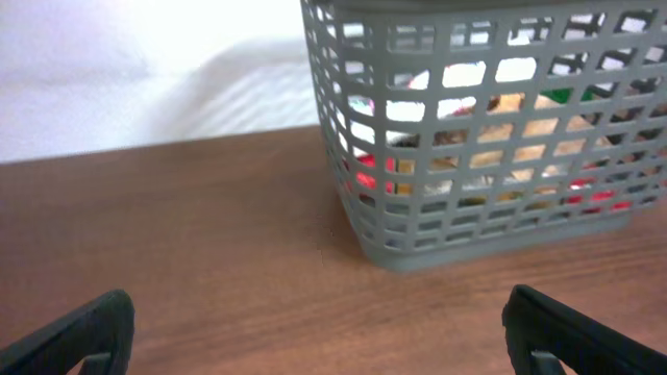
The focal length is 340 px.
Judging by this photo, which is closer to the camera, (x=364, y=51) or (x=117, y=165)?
(x=364, y=51)

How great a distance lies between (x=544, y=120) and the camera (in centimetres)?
24.8

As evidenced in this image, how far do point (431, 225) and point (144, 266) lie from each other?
1.019 ft

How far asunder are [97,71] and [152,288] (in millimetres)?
378

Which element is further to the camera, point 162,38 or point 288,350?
point 162,38

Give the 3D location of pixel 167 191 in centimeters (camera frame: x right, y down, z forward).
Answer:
(-23.9, 0.4, 48.2)

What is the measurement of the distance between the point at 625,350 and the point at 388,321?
26.3 centimetres

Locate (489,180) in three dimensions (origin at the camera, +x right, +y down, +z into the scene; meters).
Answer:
(0.128, -0.006, 0.279)

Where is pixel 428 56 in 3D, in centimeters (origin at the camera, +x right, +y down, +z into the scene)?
(5.4, -7.6, 19.4)

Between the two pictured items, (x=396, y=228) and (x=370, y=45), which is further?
(x=396, y=228)

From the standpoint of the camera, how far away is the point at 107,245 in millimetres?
399

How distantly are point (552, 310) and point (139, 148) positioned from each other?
0.652 m

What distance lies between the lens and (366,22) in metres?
0.191

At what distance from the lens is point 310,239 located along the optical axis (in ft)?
1.299

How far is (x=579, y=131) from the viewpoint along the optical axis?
0.255m

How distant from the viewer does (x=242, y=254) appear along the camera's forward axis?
38.0 centimetres

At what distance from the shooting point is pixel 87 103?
541mm

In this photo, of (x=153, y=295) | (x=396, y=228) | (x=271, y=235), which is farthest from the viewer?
(x=271, y=235)

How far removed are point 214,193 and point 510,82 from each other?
15.39 inches

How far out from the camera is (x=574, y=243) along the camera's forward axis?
374mm

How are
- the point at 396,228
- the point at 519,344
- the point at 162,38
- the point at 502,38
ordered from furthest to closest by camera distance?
the point at 162,38 → the point at 396,228 → the point at 502,38 → the point at 519,344

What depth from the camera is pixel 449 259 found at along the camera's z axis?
0.356 m

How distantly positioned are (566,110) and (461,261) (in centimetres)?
18.3
